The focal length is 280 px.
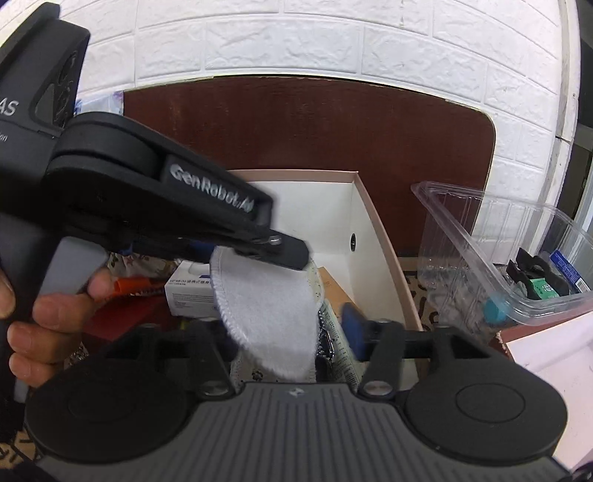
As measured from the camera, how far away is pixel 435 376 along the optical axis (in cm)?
5.7

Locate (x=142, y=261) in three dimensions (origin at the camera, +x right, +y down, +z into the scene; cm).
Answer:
(-13.8, 1.5, 21.4)

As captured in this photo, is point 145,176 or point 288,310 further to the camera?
point 288,310

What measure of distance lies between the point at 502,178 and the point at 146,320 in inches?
20.74

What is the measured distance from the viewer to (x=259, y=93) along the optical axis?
10.75 inches

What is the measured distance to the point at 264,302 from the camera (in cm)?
11.1

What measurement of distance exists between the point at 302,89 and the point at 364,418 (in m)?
0.30

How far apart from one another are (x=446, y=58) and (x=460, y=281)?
0.29 metres

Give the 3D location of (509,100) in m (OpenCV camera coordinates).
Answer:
(0.327, -0.224, 0.292)

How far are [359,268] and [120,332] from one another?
234 mm

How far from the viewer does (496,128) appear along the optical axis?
0.32 m

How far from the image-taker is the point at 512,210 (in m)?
0.32

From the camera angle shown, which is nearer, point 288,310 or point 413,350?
point 413,350

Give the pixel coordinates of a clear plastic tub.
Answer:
[493, 252]

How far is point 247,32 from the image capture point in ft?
0.85

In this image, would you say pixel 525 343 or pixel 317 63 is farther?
pixel 317 63

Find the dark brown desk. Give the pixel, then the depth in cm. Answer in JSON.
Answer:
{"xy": [315, 126], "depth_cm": 29.2}

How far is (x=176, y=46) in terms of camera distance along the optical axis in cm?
26.1

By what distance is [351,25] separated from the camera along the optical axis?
257 millimetres
